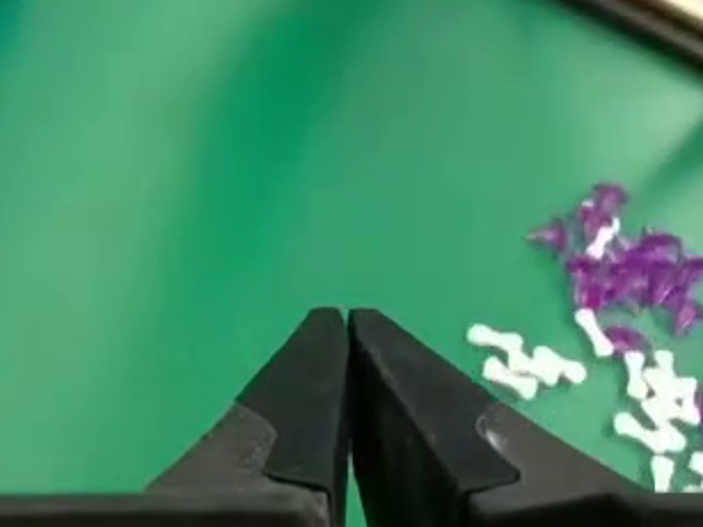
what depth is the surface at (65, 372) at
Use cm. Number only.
26.7
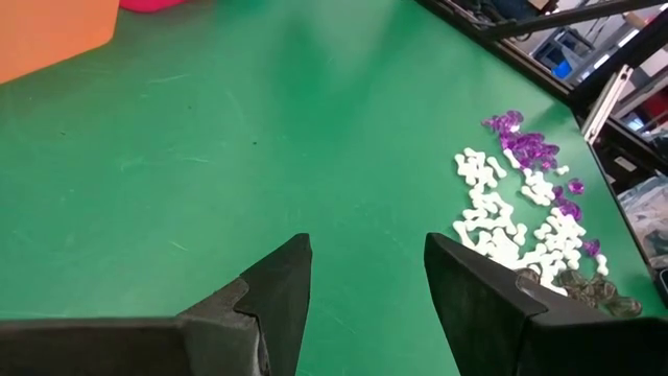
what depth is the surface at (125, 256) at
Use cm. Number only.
15.3
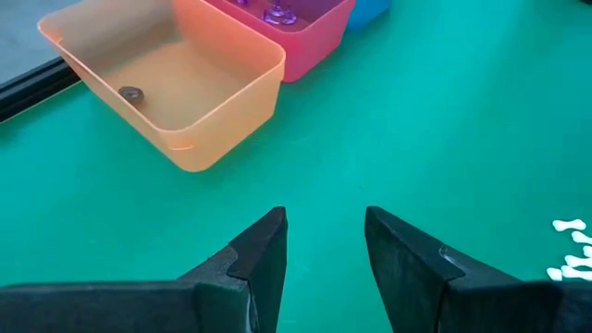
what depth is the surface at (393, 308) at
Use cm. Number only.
8.3
